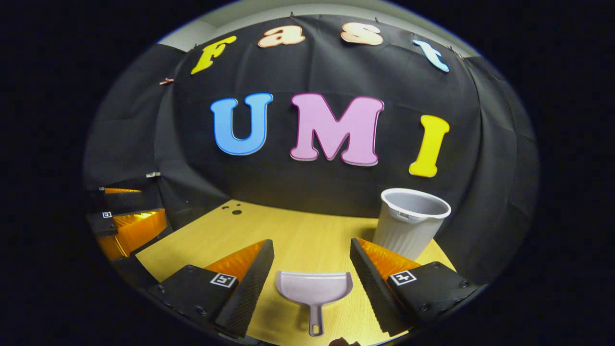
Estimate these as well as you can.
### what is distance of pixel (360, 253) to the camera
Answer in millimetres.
109 millimetres

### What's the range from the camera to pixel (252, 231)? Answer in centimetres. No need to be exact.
58 centimetres

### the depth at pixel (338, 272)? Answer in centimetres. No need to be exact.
37 centimetres

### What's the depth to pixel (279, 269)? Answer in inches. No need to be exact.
15 inches

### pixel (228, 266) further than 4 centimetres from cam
yep

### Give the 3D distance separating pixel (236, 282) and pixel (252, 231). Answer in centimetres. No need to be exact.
58 centimetres

